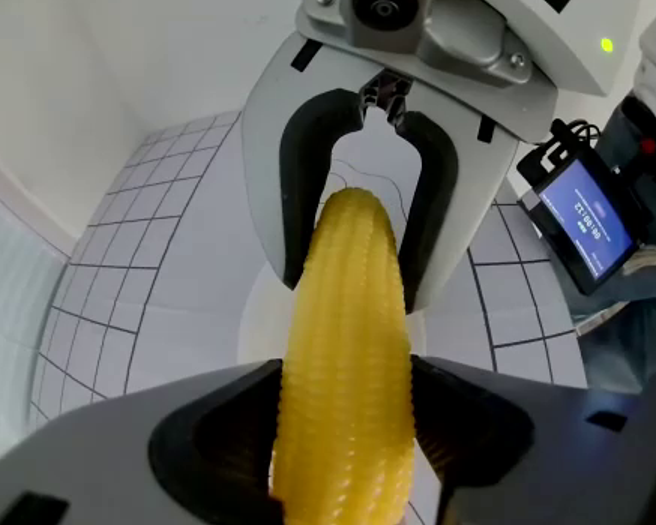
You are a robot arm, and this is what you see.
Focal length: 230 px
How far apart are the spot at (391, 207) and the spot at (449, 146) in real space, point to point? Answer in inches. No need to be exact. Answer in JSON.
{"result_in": 5}

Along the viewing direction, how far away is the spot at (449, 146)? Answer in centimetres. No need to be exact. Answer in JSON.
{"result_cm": 7}

